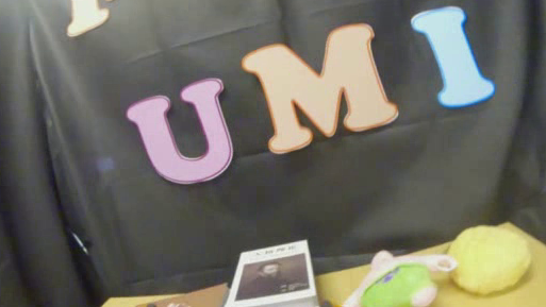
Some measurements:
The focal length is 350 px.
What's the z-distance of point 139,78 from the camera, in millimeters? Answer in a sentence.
Point 139,78 lies at roughly 965 mm from the camera.
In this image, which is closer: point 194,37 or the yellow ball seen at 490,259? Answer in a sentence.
Comparing point 194,37 with the yellow ball seen at 490,259, the nearer to the camera is the yellow ball seen at 490,259.
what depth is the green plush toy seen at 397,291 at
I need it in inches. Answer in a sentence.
The green plush toy seen at 397,291 appears at a camera distance of 20 in.
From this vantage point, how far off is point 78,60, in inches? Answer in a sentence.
Measured from the camera, point 78,60 is 39 in away.
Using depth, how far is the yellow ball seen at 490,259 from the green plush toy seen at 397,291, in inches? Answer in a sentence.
Going straight from the yellow ball seen at 490,259 to the green plush toy seen at 397,291 covers 8 in.
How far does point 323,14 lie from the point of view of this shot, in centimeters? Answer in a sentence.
The distance from the camera to point 323,14 is 86 cm.
